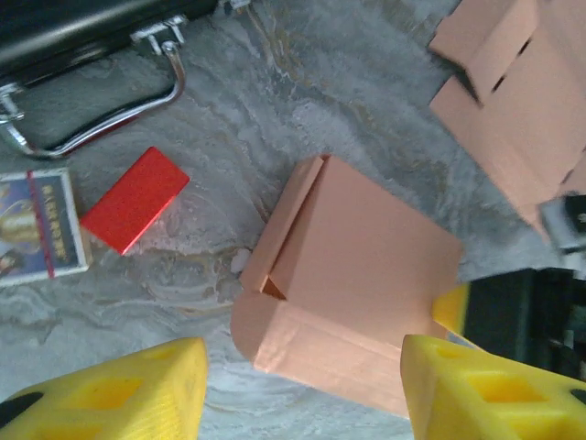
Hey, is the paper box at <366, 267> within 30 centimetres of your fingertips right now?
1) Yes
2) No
1
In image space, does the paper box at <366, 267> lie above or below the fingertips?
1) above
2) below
1
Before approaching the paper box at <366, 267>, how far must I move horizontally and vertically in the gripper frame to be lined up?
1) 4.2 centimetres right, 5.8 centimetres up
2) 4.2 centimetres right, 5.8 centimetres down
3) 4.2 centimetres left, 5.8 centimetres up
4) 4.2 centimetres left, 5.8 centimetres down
2
